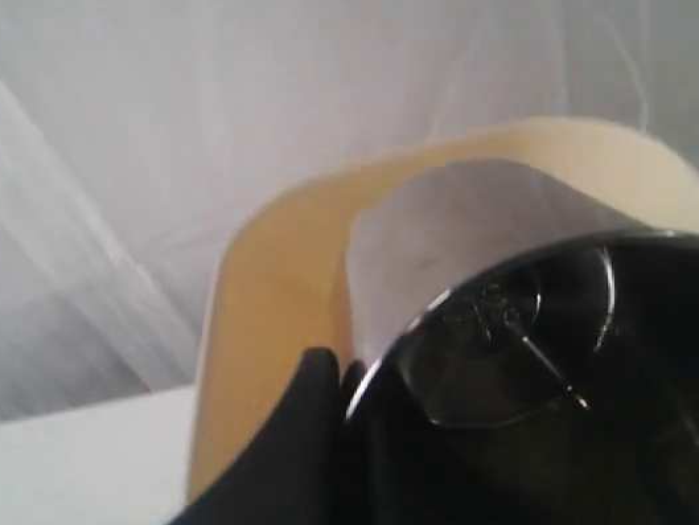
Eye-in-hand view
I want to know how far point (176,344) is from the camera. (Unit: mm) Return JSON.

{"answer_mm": 487}

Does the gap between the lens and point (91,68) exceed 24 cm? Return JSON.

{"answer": true}

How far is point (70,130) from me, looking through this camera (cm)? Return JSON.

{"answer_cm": 35.8}

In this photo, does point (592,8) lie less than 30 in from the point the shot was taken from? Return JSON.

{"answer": true}

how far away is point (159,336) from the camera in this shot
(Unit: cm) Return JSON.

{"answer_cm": 48.0}

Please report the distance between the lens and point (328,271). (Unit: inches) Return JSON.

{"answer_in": 12.4}

